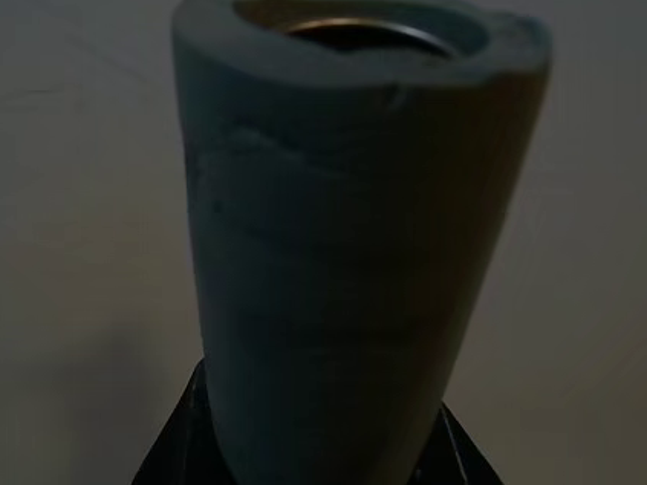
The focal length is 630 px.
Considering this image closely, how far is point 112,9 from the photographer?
30.6 centimetres

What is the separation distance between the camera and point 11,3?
303mm

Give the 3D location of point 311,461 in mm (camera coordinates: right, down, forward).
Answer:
(-1, 21, 60)

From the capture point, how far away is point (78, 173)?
1.219 feet

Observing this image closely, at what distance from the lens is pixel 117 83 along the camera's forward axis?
1.090 ft

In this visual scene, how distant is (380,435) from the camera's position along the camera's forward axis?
0.060m

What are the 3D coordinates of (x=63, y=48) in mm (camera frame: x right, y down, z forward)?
(-134, -100, 318)

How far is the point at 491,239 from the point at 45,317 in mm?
461

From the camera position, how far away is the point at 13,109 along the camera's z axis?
1.121 ft

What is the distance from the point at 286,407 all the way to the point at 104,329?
44.6 cm

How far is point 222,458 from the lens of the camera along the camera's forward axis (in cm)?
6.6

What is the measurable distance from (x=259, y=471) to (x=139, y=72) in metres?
0.303

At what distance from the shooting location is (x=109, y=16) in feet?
1.008

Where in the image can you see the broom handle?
(351, 271)

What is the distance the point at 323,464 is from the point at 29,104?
0.339 metres
